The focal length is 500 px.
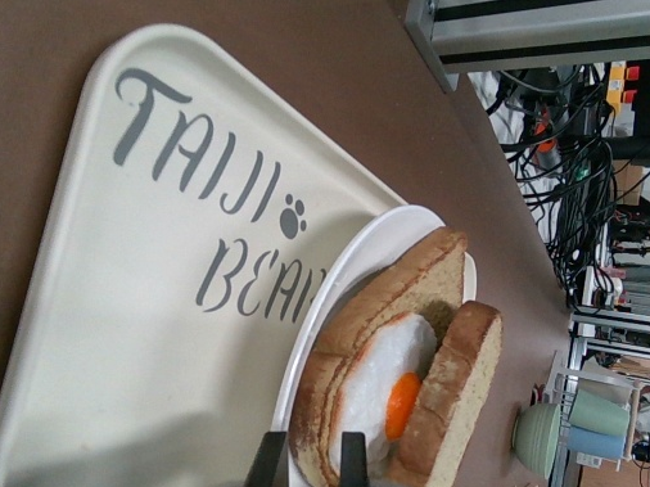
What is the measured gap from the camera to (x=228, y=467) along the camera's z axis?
201mm

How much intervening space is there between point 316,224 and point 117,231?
10.7 cm

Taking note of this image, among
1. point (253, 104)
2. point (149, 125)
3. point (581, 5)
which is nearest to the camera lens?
point (149, 125)

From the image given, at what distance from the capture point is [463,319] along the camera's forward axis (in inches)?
10.16

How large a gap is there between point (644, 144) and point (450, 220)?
0.649m

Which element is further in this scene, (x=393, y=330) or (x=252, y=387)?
(x=393, y=330)

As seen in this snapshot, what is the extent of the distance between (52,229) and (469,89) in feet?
1.214

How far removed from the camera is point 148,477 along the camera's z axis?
0.550 ft

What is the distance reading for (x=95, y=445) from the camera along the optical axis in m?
0.151

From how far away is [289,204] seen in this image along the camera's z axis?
0.732 feet

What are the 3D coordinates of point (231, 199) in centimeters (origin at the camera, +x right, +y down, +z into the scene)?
(-3.5, -1.6, 19.3)

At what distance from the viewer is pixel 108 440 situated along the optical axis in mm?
154

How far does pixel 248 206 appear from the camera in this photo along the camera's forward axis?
201mm

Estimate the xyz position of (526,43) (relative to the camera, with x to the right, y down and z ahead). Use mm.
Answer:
(122, -121, 302)

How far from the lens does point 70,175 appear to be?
0.449 feet

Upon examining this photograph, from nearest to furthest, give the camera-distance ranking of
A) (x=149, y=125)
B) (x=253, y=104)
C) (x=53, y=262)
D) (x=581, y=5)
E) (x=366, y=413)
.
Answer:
(x=53, y=262) → (x=149, y=125) → (x=253, y=104) → (x=366, y=413) → (x=581, y=5)

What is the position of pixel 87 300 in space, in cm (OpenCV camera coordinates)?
(-6.9, 1.7, 14.6)

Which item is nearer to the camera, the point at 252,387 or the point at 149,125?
the point at 149,125

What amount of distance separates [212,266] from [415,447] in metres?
0.128

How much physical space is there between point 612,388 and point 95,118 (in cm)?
113.5

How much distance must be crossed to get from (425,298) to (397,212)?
5.1 cm

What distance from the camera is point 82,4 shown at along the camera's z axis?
14.2 centimetres

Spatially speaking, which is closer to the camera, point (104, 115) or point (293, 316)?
point (104, 115)
